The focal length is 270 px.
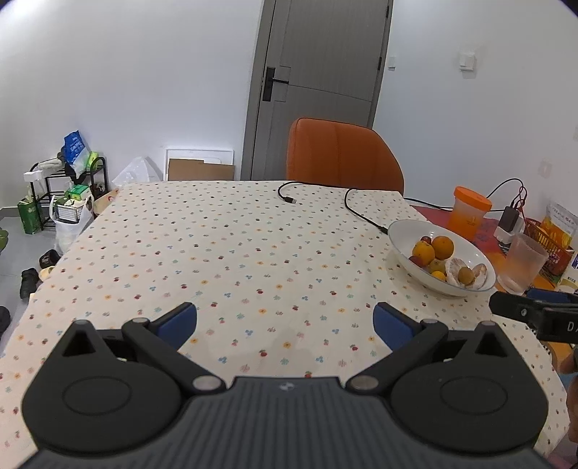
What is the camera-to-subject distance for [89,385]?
0.047m

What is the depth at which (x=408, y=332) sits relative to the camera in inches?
3.88

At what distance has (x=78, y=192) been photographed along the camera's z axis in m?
1.252

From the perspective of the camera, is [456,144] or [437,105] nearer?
[456,144]

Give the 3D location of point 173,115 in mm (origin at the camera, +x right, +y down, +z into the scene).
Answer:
(-738, -817, 1503)

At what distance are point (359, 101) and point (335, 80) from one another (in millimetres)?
232

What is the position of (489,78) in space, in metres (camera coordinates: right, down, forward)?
(0.857, -0.689, 0.731)

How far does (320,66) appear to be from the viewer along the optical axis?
1.500 metres

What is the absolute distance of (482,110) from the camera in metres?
0.824

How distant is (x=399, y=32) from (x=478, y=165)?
1.138 m

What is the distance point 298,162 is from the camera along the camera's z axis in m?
0.682

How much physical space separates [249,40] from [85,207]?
144.7 centimetres

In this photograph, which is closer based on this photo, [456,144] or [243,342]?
[243,342]

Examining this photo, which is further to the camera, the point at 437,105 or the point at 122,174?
the point at 122,174

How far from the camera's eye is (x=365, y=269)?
1.228 ft

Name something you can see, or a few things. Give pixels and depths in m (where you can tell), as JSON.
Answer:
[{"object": "black cable", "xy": [347, 206]}, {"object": "orange chair", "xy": [343, 155], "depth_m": 0.828}]

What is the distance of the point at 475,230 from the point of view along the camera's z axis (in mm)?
525

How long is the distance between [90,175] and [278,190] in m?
1.511
